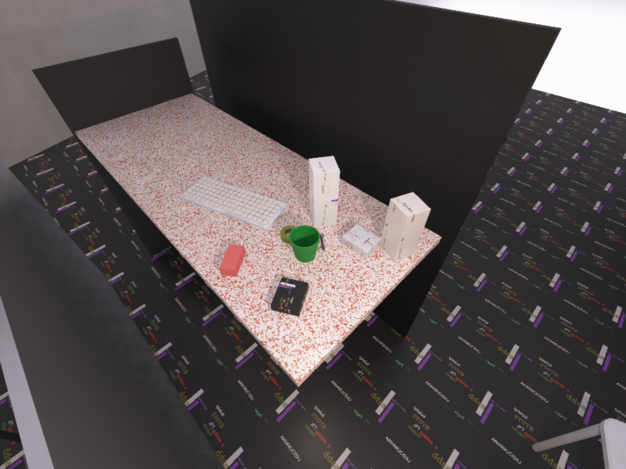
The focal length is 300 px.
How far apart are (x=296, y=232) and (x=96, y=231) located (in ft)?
6.775

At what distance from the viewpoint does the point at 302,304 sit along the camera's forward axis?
2.476ft

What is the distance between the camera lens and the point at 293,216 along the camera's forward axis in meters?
0.988

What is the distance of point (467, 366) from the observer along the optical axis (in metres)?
1.544

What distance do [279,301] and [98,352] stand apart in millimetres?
466

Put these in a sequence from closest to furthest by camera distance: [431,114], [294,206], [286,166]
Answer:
[431,114], [294,206], [286,166]

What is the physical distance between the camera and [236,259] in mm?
828

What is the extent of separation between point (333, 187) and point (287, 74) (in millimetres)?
659

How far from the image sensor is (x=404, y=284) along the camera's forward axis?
55.01 inches

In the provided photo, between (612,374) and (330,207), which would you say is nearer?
(330,207)

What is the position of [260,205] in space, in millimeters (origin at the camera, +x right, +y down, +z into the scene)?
(-176, -98, 1003)

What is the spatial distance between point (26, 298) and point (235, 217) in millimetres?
529

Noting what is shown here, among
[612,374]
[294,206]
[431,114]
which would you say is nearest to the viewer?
[431,114]

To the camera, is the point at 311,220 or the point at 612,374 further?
the point at 612,374

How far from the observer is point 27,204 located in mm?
1170

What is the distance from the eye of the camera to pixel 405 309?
4.921 feet

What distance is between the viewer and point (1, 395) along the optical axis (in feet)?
4.830

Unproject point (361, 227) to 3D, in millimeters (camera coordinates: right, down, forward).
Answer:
(145, -20, 910)

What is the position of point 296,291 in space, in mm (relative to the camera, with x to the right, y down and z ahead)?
(-41, 146, 763)

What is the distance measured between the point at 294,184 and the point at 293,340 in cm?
59.1

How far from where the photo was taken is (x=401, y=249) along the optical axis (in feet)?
2.717

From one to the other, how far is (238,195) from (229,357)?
973 millimetres
